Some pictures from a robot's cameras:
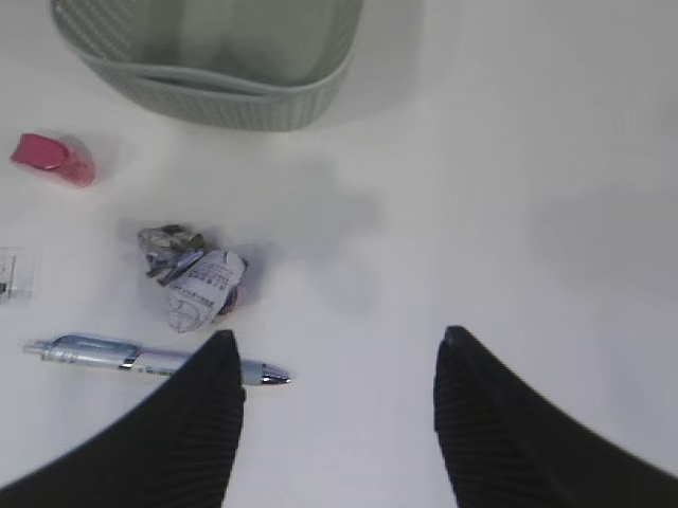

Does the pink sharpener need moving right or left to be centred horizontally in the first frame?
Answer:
right
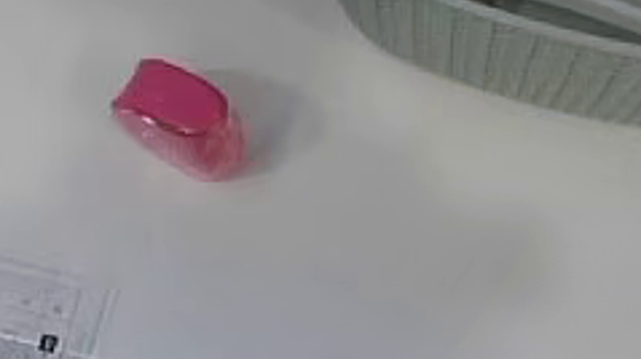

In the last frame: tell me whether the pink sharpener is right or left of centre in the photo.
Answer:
left
